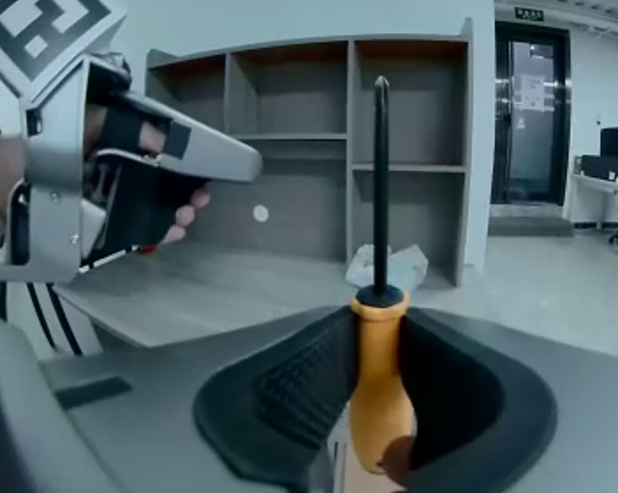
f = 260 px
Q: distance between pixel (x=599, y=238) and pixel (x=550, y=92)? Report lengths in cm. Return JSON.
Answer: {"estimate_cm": 200.8}
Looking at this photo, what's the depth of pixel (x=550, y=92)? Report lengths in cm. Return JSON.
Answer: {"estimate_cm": 198.5}
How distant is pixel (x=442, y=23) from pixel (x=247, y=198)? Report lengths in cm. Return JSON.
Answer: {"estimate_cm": 72.5}
